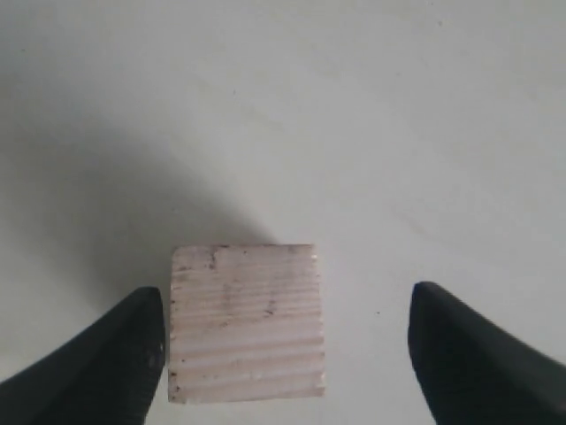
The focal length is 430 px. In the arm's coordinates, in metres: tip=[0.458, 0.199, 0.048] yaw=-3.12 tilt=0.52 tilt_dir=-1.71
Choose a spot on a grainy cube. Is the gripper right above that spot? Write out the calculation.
Grainy cube: pixel (246, 318)
Going straight down, the gripper lands at: (276, 308)
Gap right in the picture: about -0.010 m
Gap up in the picture: about -0.004 m
Picture right, in the arm's axes = (cos(yaw), sin(yaw)) = (cos(-3.12), sin(-3.12)) = (-1.000, -0.022)
Picture up, in the arm's axes = (-sin(yaw), cos(yaw)) = (0.022, -1.000)
Move = gap right * picture right + gap up * picture up = -0.010 * (-1.000, -0.022) + (-0.004) * (0.022, -1.000) = (0.010, 0.004) m
Target = tip + move = (0.458, 0.199) + (0.010, 0.004) = (0.468, 0.203) m
Distance to move = sqrt(0.010^2 + 0.004^2) = 0.011 m
Lined up (within 0.02 m)? 0.011 < 0.02, so yes
